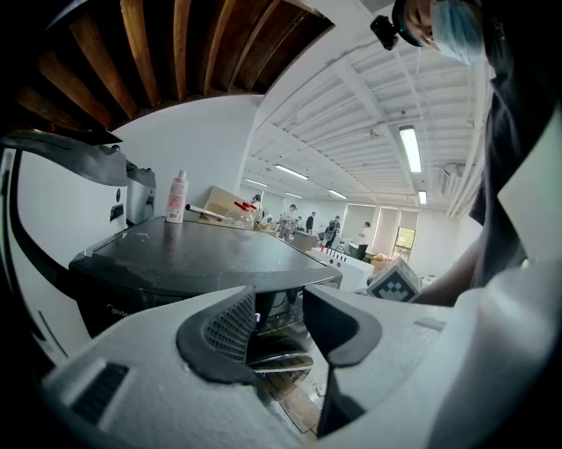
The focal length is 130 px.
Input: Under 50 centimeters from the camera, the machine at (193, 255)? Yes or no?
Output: yes
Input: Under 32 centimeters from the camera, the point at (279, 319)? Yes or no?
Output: yes
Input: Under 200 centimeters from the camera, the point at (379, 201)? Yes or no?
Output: no
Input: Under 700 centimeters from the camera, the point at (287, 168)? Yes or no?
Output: yes
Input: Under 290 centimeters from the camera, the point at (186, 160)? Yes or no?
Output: yes
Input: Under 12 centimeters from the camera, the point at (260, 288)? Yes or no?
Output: no
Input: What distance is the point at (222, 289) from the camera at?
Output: Looks like 17.7 centimeters.
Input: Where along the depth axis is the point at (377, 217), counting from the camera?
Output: Approximately 413.2 centimeters.
